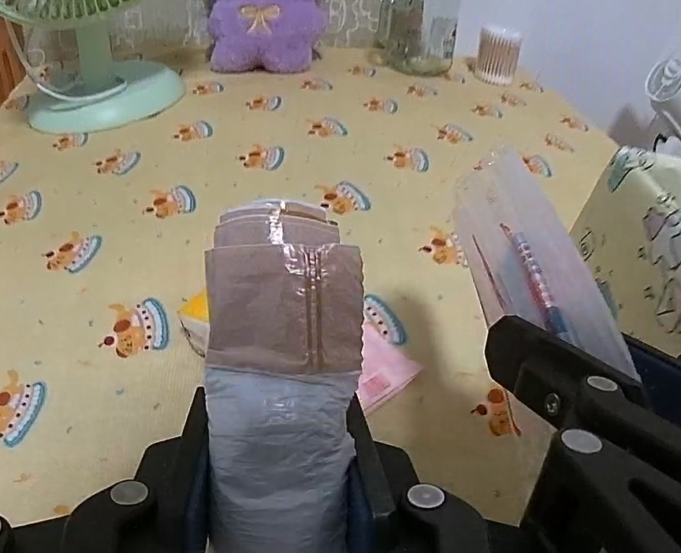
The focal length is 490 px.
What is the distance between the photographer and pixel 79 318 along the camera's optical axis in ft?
0.742

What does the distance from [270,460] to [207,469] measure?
0.045ft

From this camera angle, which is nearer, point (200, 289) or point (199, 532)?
point (199, 532)

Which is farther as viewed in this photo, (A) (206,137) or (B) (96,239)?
(A) (206,137)

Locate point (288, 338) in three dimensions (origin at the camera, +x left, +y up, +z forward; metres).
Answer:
(0.010, -0.012, 0.090)

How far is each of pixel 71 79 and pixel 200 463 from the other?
0.480 metres

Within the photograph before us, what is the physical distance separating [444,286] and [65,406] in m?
0.206

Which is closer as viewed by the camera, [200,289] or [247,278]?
[247,278]

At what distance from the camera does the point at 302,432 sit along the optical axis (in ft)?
0.286

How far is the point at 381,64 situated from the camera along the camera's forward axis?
58.0 cm

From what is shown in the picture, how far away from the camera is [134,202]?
0.309m

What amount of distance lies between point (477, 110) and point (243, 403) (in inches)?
18.43

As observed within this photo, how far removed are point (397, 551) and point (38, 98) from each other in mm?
551

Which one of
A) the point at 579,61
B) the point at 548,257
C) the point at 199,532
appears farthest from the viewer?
the point at 579,61

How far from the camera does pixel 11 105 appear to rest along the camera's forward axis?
0.438 m

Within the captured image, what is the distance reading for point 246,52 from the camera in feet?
1.643

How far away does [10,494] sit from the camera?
150mm

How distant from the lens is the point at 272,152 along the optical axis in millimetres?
372

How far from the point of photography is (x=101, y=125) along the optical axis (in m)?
0.395

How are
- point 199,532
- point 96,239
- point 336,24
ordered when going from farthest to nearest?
point 336,24, point 96,239, point 199,532

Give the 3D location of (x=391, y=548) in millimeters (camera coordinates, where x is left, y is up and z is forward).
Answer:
(-10, -45, 71)

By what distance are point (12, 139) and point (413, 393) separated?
0.429m

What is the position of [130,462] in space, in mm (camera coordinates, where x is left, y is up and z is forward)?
(83, -76, 173)
